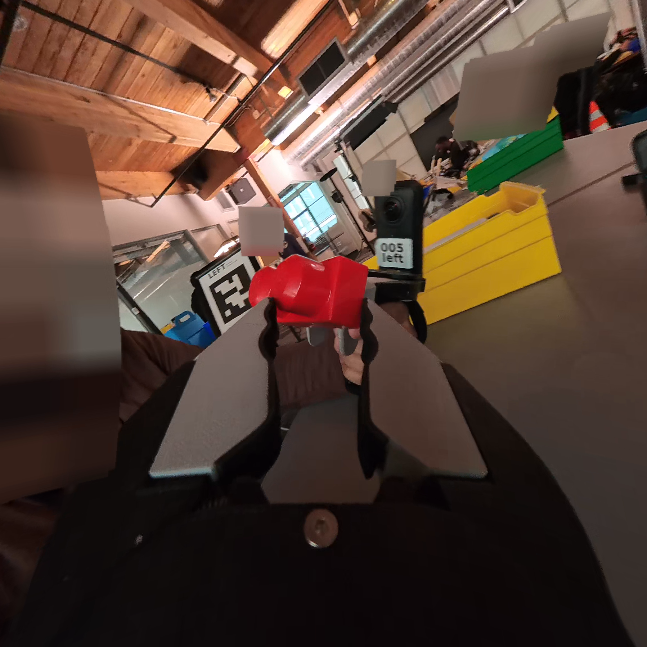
From the camera's point of view, is the surface at [517, 554] more than 3.2 cm away?
yes
Which lies at the greater depth: the surface at [21, 512] or the surface at [582, 197]? Reply in plain English.
Of the surface at [21, 512] and the surface at [582, 197], the one with the larger depth is the surface at [582, 197].
Between the surface at [517, 554] and the surface at [231, 89], what's the distance in centimetres? Reply in plain English.
A straight line from the surface at [517, 554] to the surface at [231, 89] would be 533.8 cm long.
What distance separates the surface at [259, 2] from the camera in centimetres? Reply in plain English.
The distance between the lens and the surface at [259, 2] is 323.5 cm.
How far from the camera would you say the surface at [234, 347] is in centimetres? Reply in plain English.
The depth of the surface at [234, 347] is 9.8 cm.
How far from the camera would you say the surface at [421, 424] is in centimetres? Reply in plain English.
Seen from the camera, the surface at [421, 424] lies at a depth of 7.3 cm.
What's the depth of the surface at [231, 89] in this frame in centimetres? Reply in plain English.
The image puts the surface at [231, 89] at a depth of 406.0 cm.
